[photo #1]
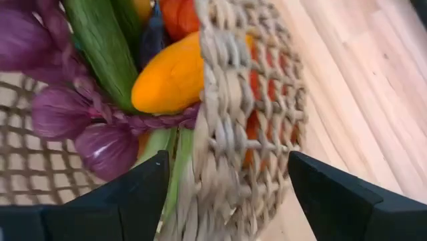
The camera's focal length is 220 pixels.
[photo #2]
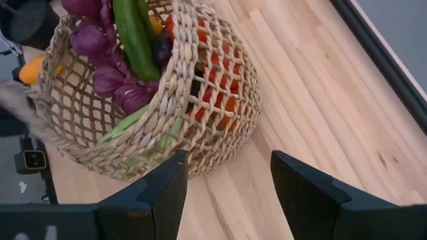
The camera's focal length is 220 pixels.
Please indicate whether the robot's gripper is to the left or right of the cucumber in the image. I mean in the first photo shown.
Right
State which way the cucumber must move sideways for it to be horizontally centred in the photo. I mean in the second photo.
Right
